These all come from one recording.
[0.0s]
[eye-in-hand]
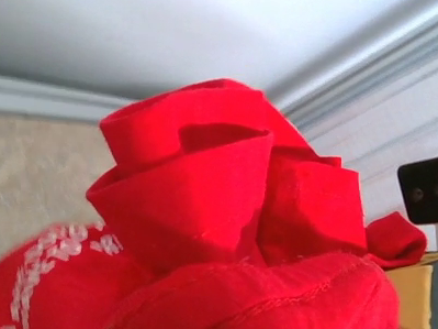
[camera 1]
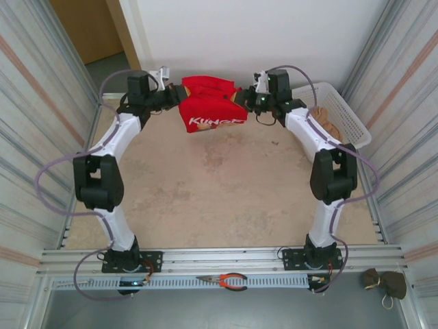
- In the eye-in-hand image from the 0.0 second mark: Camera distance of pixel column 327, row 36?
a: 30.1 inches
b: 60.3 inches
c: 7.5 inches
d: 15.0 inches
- a: 30.1 inches
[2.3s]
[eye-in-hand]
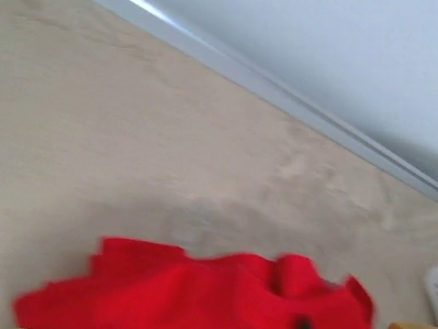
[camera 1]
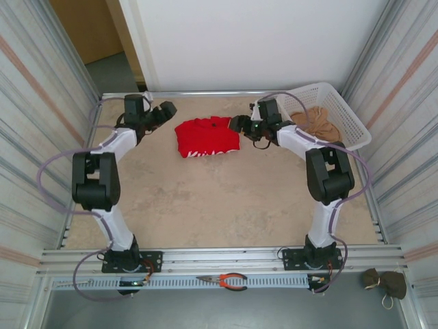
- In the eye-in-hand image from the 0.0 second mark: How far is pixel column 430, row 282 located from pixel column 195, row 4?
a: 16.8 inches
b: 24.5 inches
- a: 16.8 inches
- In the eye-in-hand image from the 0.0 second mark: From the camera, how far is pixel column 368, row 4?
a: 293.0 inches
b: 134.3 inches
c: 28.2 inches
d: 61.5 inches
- c: 28.2 inches
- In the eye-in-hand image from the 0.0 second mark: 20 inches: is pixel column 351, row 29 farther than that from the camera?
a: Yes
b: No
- a: Yes
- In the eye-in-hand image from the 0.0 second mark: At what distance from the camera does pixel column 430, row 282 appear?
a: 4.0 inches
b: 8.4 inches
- b: 8.4 inches
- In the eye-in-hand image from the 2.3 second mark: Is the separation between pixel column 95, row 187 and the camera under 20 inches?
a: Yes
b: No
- a: Yes
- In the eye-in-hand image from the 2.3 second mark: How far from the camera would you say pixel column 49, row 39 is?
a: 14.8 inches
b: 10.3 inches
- b: 10.3 inches
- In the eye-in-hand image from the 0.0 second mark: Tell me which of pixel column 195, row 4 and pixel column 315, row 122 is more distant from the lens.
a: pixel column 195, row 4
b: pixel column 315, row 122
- b: pixel column 315, row 122
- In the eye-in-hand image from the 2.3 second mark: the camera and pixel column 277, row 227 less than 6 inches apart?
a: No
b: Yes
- a: No
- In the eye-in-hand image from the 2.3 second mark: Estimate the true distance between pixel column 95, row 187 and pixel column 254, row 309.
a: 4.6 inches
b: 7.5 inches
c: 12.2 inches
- a: 4.6 inches
